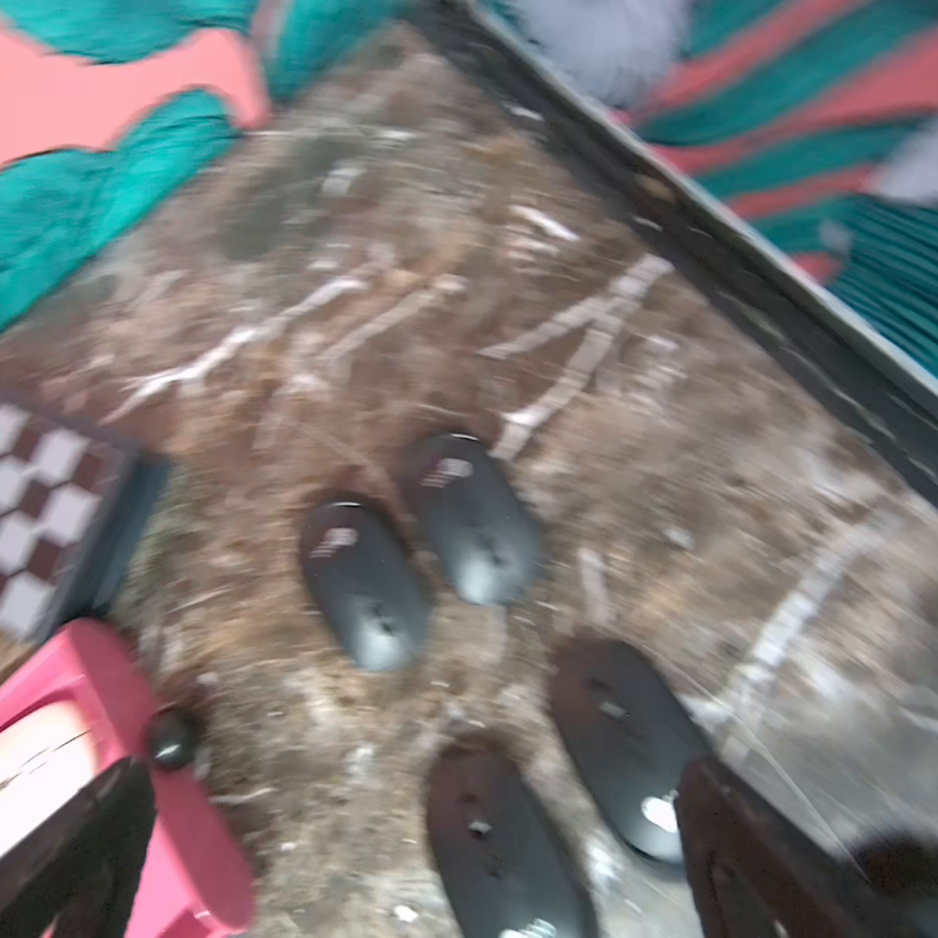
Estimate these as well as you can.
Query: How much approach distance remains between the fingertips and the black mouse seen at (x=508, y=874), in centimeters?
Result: 7.1cm
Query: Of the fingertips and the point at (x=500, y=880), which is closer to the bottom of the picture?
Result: The point at (x=500, y=880)
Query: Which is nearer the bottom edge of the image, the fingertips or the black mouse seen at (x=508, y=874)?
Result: The black mouse seen at (x=508, y=874)
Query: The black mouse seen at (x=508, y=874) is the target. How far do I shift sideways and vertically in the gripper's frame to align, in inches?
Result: Right: 1.6in / down: 6.1in
